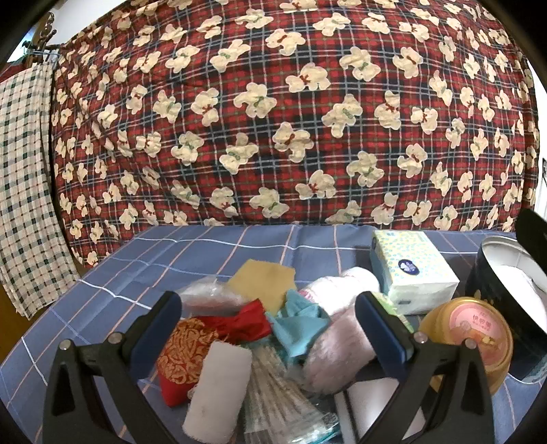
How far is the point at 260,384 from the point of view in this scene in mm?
122

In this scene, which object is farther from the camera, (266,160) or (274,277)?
(266,160)

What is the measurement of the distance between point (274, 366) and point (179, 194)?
0.421 metres

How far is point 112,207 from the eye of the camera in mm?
515

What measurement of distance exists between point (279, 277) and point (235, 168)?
25.1 cm

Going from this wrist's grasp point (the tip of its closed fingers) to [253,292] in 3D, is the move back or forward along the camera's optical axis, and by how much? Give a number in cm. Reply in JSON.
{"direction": "forward", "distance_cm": 7.5}

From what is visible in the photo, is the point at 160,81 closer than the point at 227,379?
No

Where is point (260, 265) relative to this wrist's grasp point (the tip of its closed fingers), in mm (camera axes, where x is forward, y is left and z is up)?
(106, 8, -2)

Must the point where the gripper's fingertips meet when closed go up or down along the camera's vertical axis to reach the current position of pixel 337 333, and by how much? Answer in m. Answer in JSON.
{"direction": "down", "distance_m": 0.027}

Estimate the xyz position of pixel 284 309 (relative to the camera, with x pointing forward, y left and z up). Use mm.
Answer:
(183, -16, -69)

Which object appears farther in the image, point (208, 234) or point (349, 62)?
point (208, 234)

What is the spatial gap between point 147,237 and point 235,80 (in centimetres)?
39.4

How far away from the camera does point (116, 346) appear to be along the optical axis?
0.055 metres

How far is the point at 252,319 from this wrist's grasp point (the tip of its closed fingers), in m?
0.043

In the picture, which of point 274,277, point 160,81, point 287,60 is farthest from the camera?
point 160,81

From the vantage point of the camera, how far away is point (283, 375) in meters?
0.133

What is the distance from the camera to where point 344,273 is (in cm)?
21.4

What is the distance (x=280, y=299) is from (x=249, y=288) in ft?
0.116

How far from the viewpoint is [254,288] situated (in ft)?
0.685

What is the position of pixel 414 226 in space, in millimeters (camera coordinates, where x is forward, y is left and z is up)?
(400, -341, 17)

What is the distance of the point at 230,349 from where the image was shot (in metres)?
0.124

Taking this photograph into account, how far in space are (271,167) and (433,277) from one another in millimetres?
320

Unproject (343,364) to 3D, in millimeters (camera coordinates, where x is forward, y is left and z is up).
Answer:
(103, -46, -80)

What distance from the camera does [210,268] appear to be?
1.037 ft

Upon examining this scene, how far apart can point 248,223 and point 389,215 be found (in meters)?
0.315

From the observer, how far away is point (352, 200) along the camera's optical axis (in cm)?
39.1

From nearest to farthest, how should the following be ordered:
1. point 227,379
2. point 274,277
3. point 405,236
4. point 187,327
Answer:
point 227,379, point 187,327, point 274,277, point 405,236
